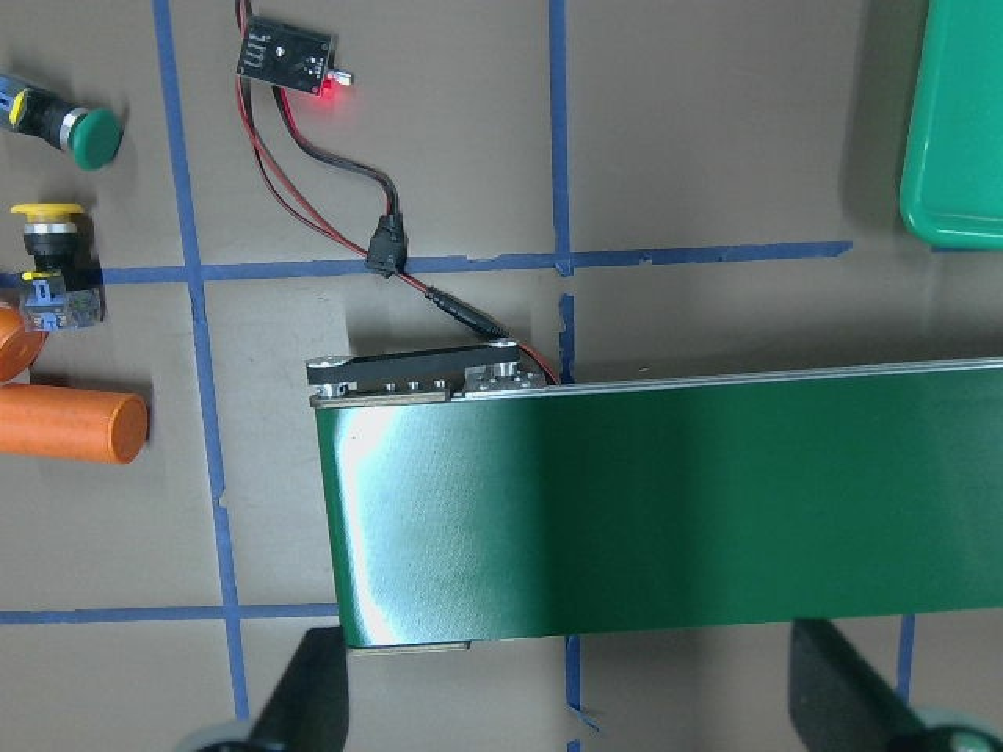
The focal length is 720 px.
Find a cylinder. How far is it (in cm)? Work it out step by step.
Pixel: (47, 422)
Edge pixels: (69, 458), (76, 389)
Size in pixels = sqrt((76 - 69)**2 + (458 - 389)**2) = 69 px
Actual size ~ 4.4 cm
Depth = focal length * actual size / size in pixels = 720 * 4.4 / 69 = 45.9 cm
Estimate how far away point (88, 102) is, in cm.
45.6
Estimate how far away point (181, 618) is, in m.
0.52
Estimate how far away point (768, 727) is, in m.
0.54
